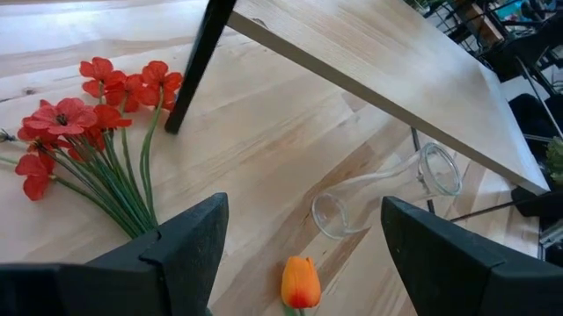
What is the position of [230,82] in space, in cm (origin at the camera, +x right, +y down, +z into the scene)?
(-6.4, -9.5, 34.5)

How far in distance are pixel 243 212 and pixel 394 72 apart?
191mm

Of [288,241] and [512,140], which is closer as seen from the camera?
[288,241]

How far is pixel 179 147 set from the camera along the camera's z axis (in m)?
0.277

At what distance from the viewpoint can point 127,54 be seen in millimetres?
289

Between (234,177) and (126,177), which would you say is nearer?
(126,177)

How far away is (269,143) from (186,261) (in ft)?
0.886

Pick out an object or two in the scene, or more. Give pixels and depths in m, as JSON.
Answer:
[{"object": "orange tulip", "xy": [300, 281], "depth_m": 0.251}]

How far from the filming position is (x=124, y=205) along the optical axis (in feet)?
0.722

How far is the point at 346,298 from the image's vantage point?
0.994 feet

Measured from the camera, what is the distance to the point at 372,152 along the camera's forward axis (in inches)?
17.01

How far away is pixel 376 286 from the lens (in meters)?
0.330

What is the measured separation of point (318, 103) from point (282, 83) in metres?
0.062

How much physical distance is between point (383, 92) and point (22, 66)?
0.298 metres

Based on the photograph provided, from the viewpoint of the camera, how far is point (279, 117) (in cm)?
36.2

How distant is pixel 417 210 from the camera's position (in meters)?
0.091

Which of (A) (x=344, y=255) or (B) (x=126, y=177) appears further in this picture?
(A) (x=344, y=255)

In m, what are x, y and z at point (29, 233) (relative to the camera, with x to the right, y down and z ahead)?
(-0.175, 0.051, 0.195)
